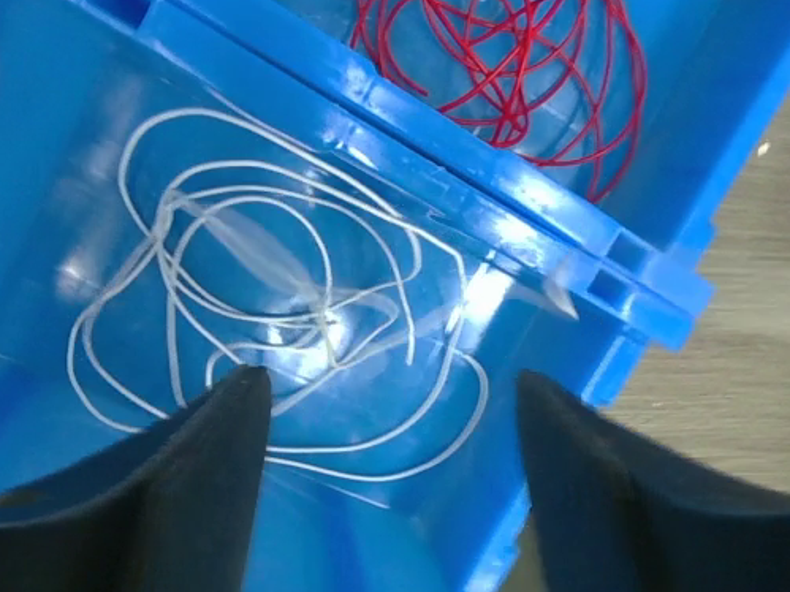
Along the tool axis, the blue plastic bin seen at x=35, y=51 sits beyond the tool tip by 7.5 cm.
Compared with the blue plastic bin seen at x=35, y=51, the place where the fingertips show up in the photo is lower.
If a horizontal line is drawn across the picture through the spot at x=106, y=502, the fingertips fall above it.
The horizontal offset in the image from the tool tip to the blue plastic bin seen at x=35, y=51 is 9.3 cm left.
